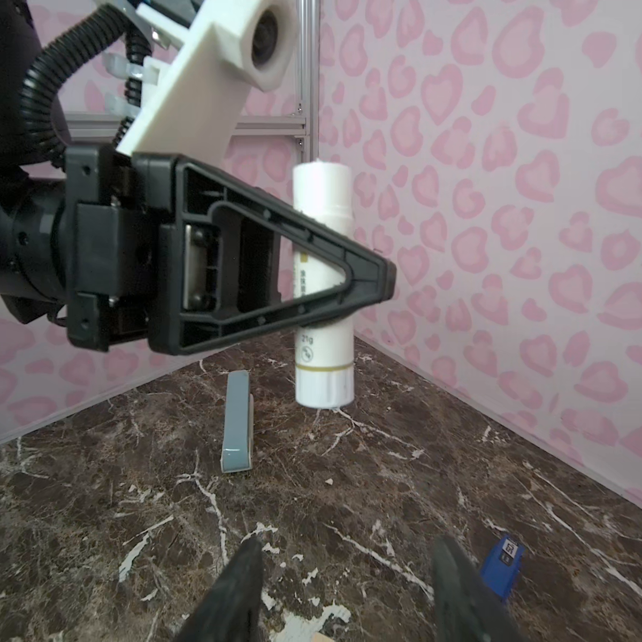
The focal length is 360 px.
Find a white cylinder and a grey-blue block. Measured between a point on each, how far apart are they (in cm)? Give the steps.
White cylinder: at (322, 181), depth ≈ 13.7 cm
Grey-blue block: at (236, 456), depth ≈ 48.2 cm
Offset across the image ≈ 25.7 cm
Depth offset = 48.2 - 13.7 = 34.5 cm
Straight-line distance = √(offset across the image² + depth offset²) = √(25.7² + 34.5²) = 43.0 cm
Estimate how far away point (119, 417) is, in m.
0.576
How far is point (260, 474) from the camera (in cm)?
50.3
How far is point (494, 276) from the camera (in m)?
0.590
